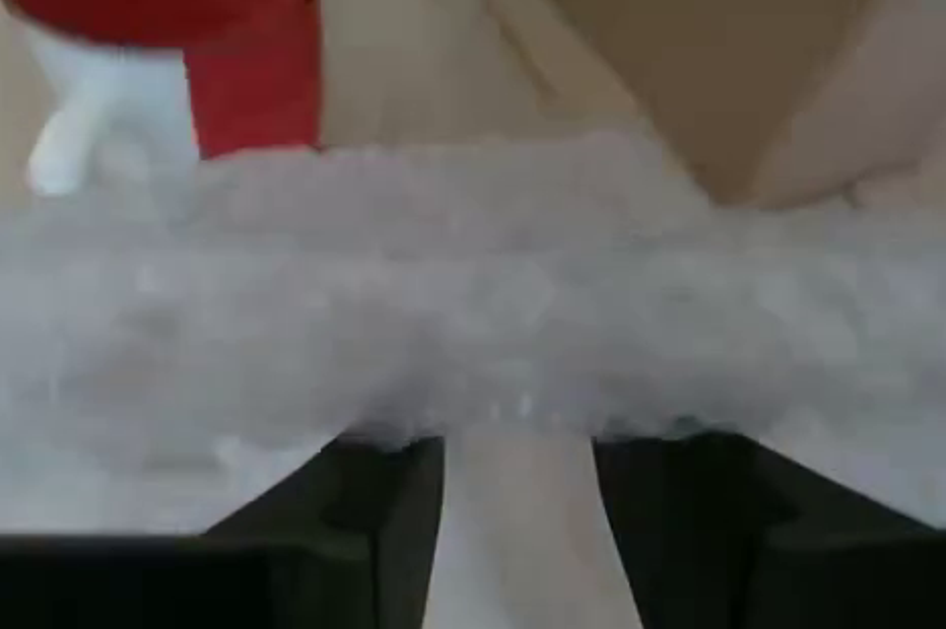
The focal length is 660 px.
<question>Is the gripper more to the left than the red mug is?
a: Yes
b: No</question>
<answer>b</answer>
<question>how far do I still have to push forward to be even with the red mug
a: 13.7 cm
b: 9.2 cm</question>
<answer>a</answer>
<question>Should the jaws be shifted right to match up with the handle?
a: No
b: Yes</question>
<answer>a</answer>
